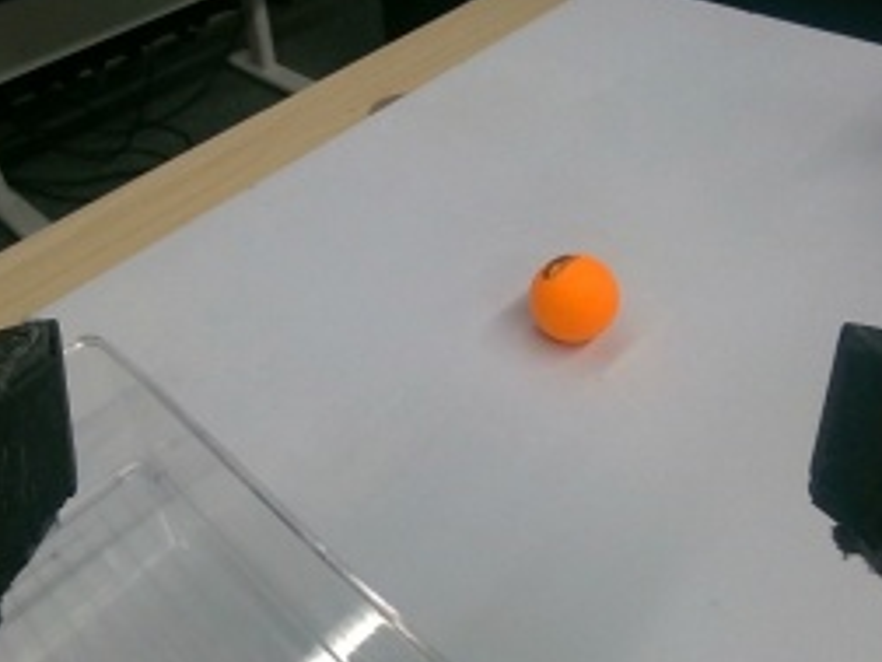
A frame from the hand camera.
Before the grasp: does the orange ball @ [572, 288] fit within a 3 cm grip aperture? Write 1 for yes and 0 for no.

0

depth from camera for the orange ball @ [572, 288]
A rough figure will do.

Estimated at 34 cm.

